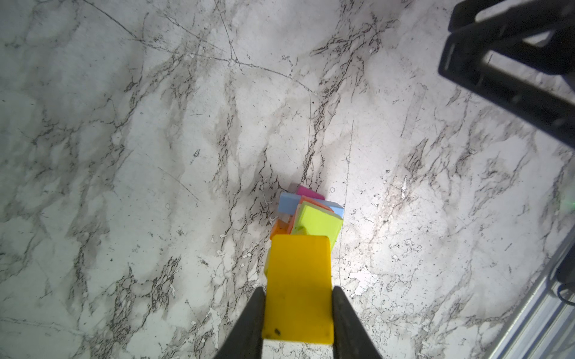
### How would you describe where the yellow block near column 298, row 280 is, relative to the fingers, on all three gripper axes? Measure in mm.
2 millimeters right, 11 millimeters up, 2 millimeters forward.

